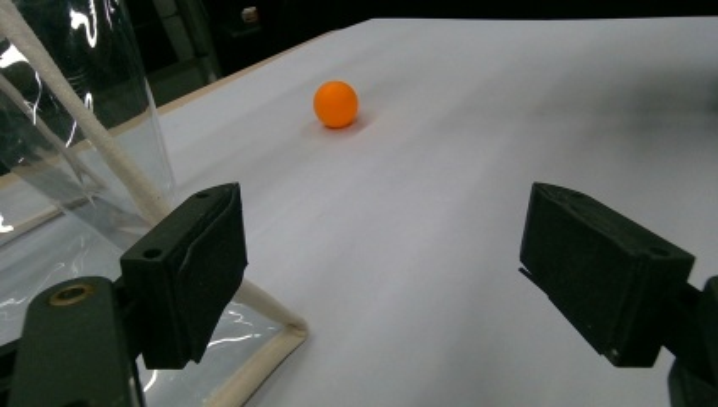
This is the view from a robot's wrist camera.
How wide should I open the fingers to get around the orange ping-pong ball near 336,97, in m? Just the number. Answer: 0.038
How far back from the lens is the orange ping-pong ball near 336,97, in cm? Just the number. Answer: 31.4
